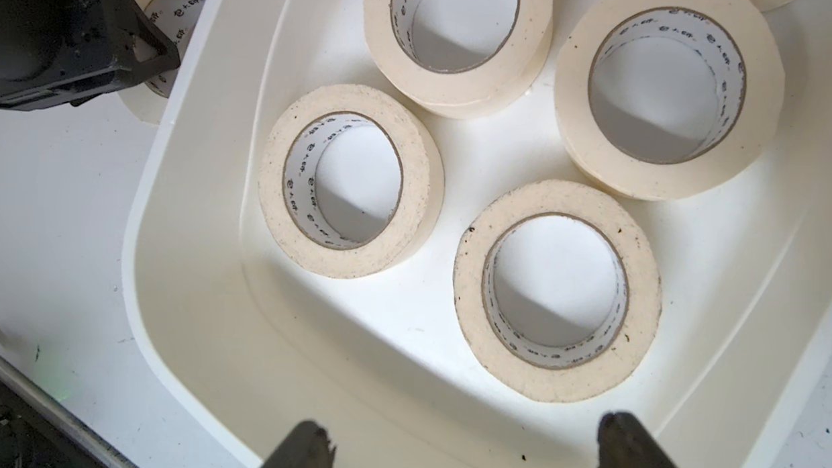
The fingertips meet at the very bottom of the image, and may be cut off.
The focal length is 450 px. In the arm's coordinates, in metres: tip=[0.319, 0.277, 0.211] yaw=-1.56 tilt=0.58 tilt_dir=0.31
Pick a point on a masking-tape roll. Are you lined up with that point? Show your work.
Masking-tape roll: pixel (341, 108)
Where the gripper would land: (520, 309)
Gap right in the image: about -0.108 m
Gap up in the image: about 0.117 m
Image right, in the arm's axes = (cos(yaw), sin(yaw)) = (cos(-1.56), sin(-1.56)) = (0.011, -1.000)
Image up, in the arm's axes = (-sin(yaw), cos(yaw)) = (1.000, 0.011)
Move = gap right * image right + gap up * image up = -0.108 * (0.011, -1.000) + 0.117 * (1.000, 0.011) = (0.116, 0.109) m
New position = tip + move = (0.319, 0.277) + (0.116, 0.109) = (0.435, 0.386) m
Distance to move = sqrt(0.116^2 + 0.109^2) = 0.159 m
Lined up (within 0.02 m)? 0.159 >= 0.02, so no
